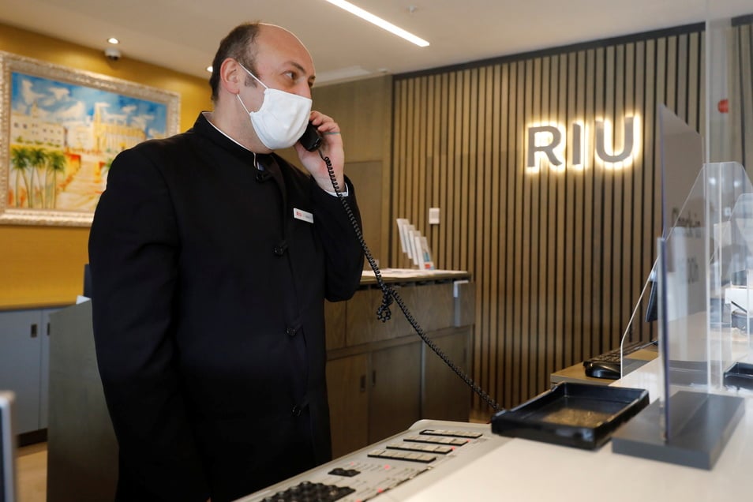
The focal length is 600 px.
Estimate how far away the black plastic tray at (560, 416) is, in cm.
105.3
